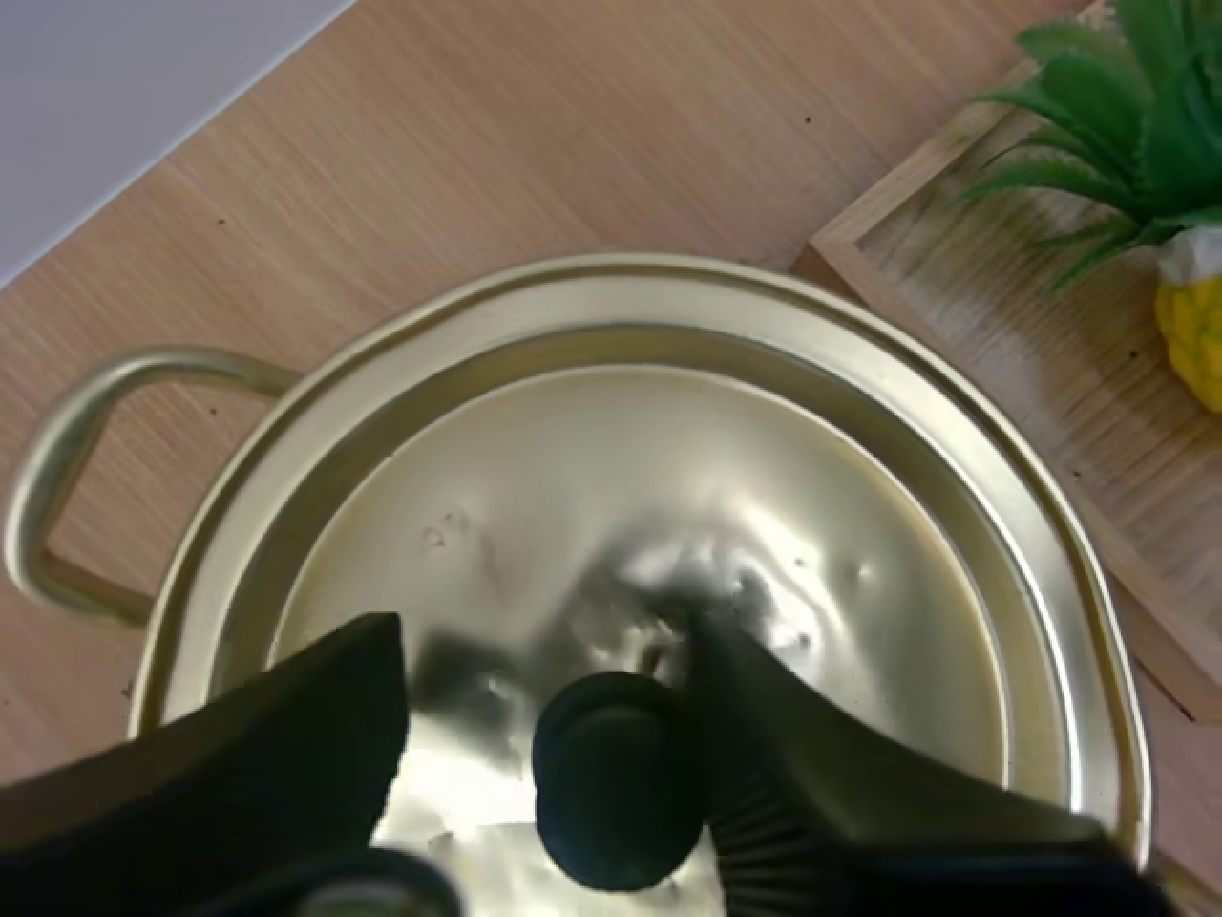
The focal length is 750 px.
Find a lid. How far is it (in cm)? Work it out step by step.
Position in the image: (587, 438)
Edges: (153, 634), (1081, 535)
Apparent size = sqrt((1081 - 153)^2 + (634 - 535)^2) = 933 px
Physical size ≈ 16.0 cm
Distance = focal length * physical size / apparent size = 750 * 16.0 / 933 = 12.9 cm
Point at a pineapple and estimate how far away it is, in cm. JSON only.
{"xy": [1127, 94], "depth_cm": 14.7}
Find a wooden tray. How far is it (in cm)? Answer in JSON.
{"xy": [1072, 363], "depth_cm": 19.4}
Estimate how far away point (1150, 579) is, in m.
0.17
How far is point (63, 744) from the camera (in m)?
0.20
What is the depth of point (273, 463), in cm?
13.1
